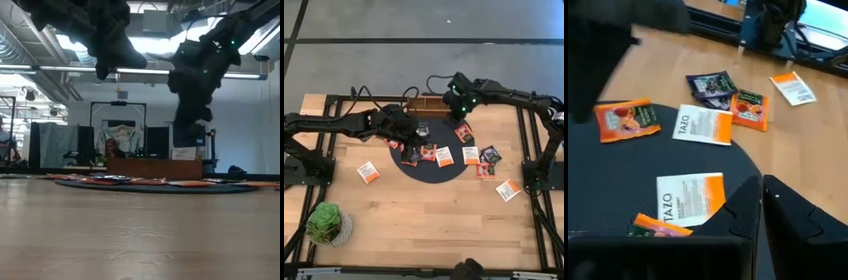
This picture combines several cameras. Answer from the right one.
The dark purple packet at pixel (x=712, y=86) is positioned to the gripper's left.
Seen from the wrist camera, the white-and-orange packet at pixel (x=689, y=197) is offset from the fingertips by 7 centimeters left.
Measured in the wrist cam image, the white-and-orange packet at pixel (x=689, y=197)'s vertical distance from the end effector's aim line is 11 centimeters down.
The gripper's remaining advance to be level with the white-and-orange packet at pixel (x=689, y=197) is 17 centimeters.
